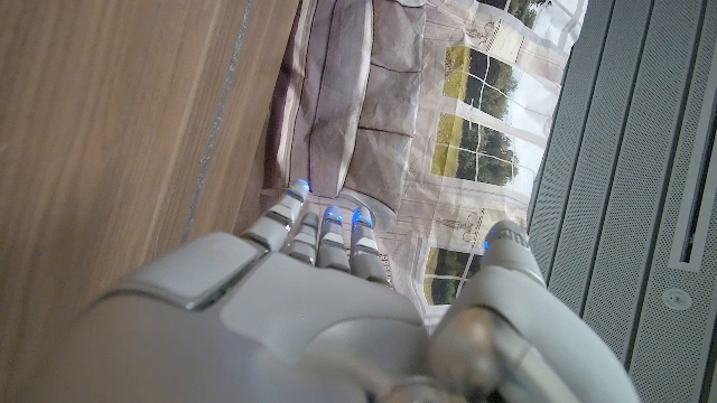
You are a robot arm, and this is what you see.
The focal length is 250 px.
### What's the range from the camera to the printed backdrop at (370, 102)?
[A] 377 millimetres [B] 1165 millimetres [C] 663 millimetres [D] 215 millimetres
C

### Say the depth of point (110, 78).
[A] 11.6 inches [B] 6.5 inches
B

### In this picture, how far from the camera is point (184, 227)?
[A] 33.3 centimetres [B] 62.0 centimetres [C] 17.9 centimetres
A

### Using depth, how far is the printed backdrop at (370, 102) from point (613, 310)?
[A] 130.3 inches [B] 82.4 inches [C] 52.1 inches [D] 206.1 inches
C

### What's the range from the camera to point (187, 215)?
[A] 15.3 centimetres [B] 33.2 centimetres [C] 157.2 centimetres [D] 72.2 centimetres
B

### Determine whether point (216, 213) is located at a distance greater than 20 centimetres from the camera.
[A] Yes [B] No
A

